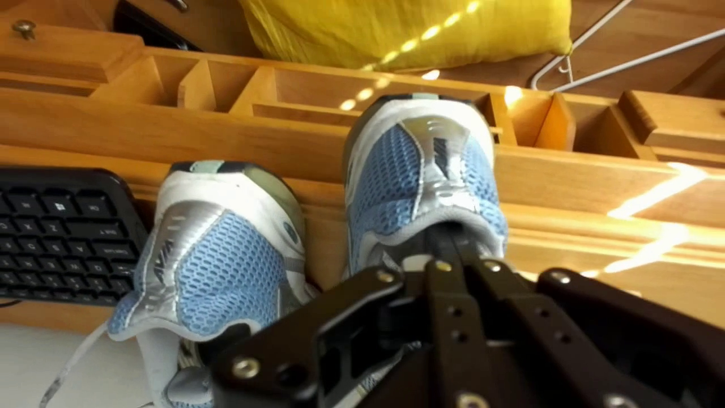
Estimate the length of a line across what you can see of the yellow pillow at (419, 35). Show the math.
Real size ≈ 40.2 cm
Edge pixels: (252, 35), (568, 35)
Size in pixels = 568 - 252 = 316 px
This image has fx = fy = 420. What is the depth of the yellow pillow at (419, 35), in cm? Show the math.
Depth = focal length · real size / size in pixels = 420 · 40.2 / 316 = 53.4 cm
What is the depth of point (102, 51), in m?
0.449
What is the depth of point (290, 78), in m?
0.498
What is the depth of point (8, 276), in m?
0.322
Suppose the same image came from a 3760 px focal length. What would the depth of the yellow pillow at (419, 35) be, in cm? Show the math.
Depth = focal length · real size / size in pixels = 3760 · 40.2 / 316 = 478.3 cm
